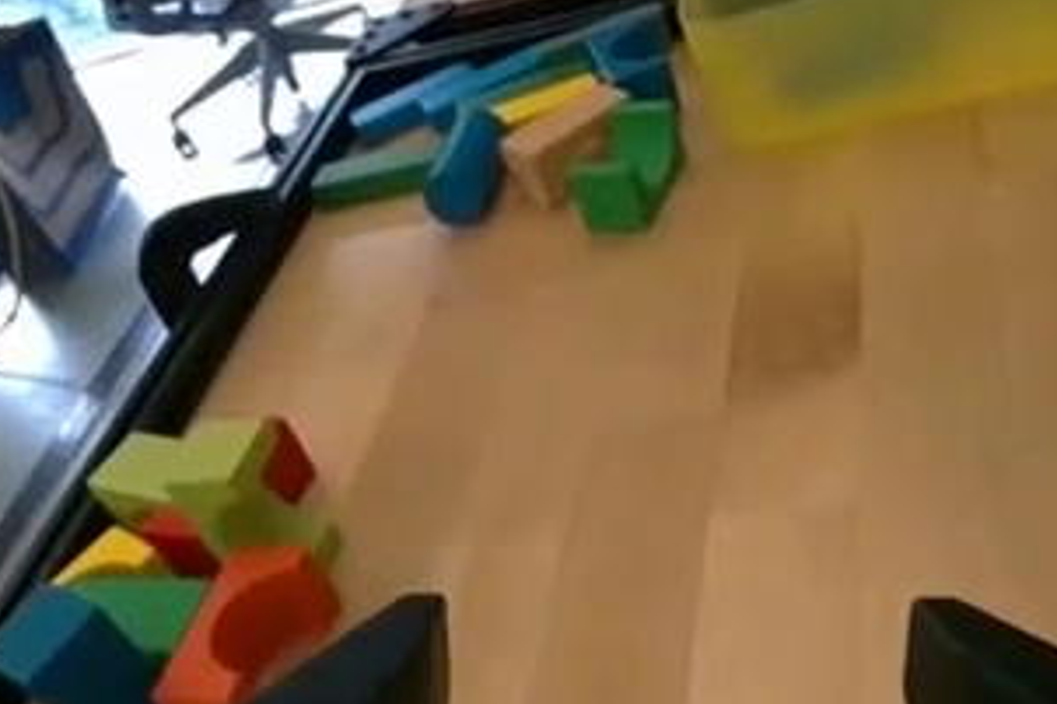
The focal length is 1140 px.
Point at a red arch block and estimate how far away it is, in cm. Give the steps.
Pixel: (274, 604)
Endpoints: (154, 696), (316, 562)
Apparent size = sqrt((316 - 154)**2 + (696 - 562)**2) = 210 px
Actual size ~ 6.5 cm
Depth = focal length * actual size / apparent size = 1140 * 6.5 / 210 = 35.3 cm
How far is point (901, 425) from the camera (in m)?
0.367
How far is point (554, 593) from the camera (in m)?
0.362
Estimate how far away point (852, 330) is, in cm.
40.7
